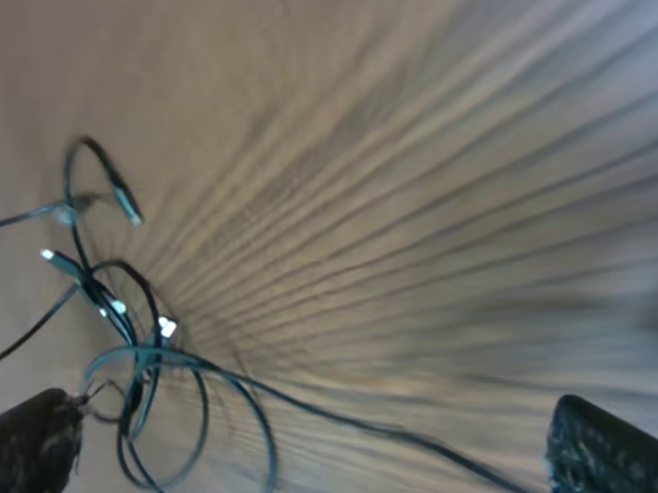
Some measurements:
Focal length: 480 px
**In this picture, how far from the camera is the spot at pixel (x=199, y=227)? Measure in metres. Digits only.**
0.274

**Give me the depth of the spot at pixel (x=490, y=462). Measure in metres. Digits only.**
0.175

**Checking: how far is the spot at pixel (x=64, y=162) from my camera right now? Measure in metres. Digits only.**
0.412

**distance camera the spot at pixel (x=112, y=70)
Measure in metres. Digits only.**
0.294

**What's the distance to the spot at pixel (x=575, y=257) from the camera position? Measure in metres. Digits only.**
0.131

**please estimate depth for the spot at pixel (x=418, y=73)
Measure in metres. Digits only.**
0.148

